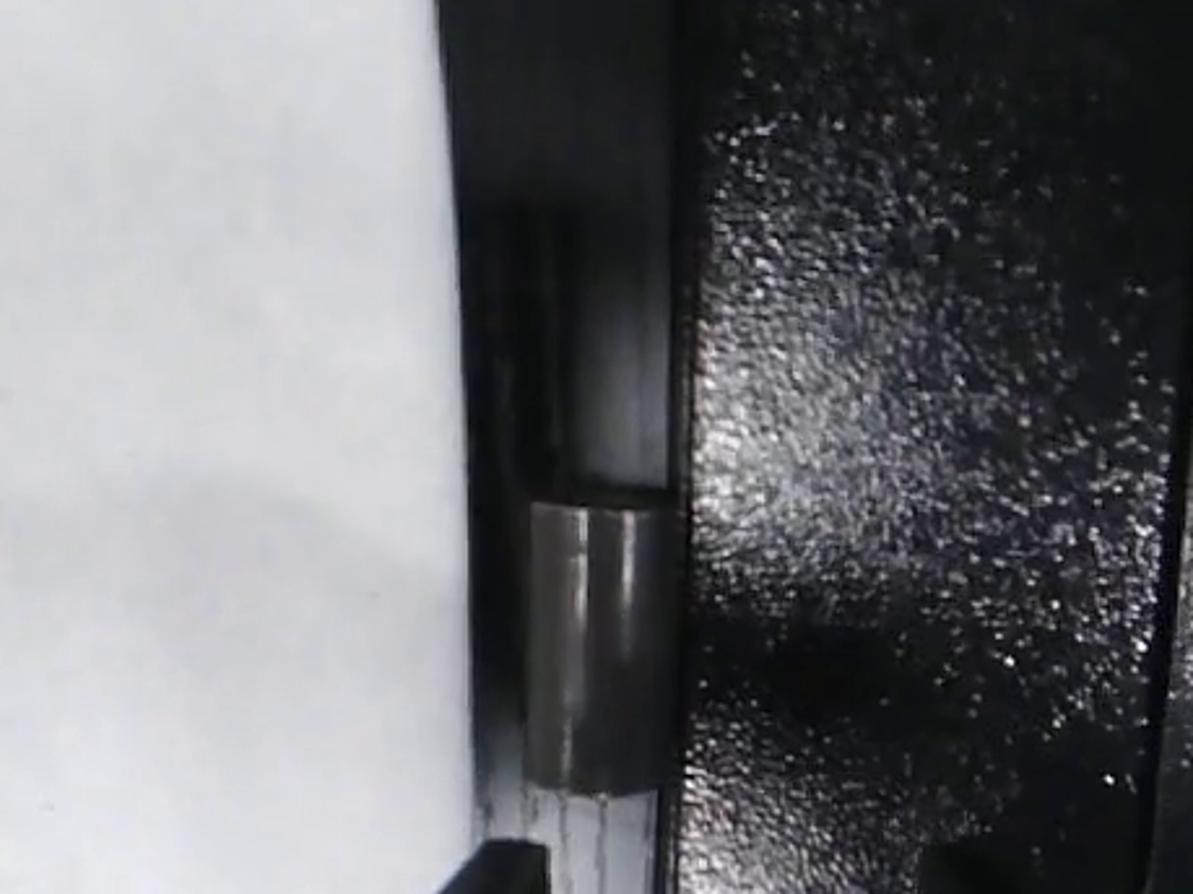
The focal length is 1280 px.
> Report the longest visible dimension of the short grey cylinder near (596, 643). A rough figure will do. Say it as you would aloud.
Three centimetres.
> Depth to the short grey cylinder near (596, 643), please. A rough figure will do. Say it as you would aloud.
Fifteen centimetres.
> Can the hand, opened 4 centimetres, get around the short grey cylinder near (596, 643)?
Yes.
